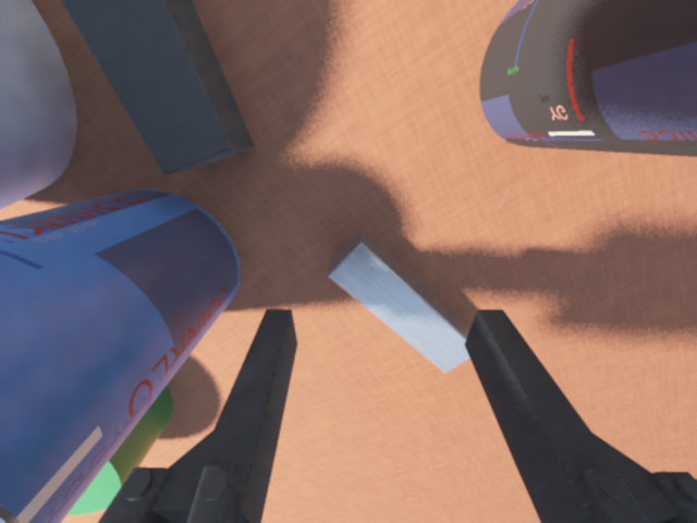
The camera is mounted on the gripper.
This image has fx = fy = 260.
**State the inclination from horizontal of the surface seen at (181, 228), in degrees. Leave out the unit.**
90

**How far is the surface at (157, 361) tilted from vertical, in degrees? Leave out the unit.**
0

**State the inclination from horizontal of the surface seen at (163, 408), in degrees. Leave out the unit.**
90

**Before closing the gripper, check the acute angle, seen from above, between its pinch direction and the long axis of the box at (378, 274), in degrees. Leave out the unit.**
44

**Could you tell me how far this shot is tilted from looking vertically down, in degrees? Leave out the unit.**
25

